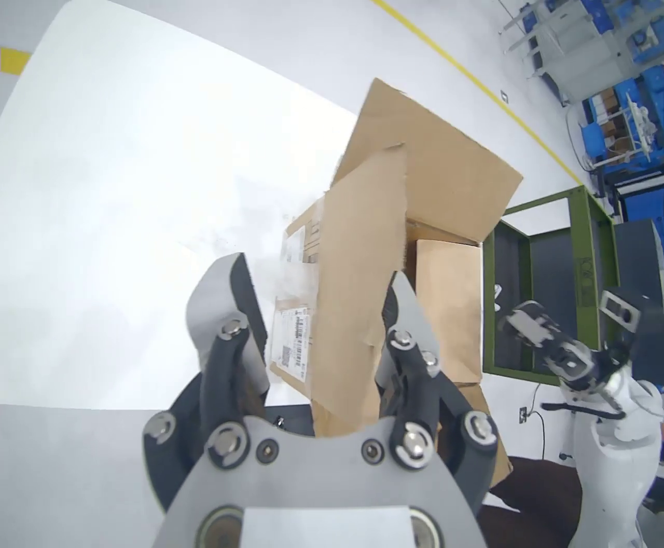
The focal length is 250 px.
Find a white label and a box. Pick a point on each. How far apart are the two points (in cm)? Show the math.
White label: pixel (289, 347), depth ≈ 32.8 cm
Box: pixel (413, 202), depth ≈ 32.8 cm
Gap in the image plane ≈ 25.3 cm
Depth gap = 32.8 - 32.8 = 0.0 cm
Distance = sqrt(gap in the image plane^2 + depth gap^2) = sqrt(25.3^2 + 0.0^2) = 25.3 cm
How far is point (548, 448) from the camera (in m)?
2.025
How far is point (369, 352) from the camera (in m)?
0.188
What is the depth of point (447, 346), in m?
0.390
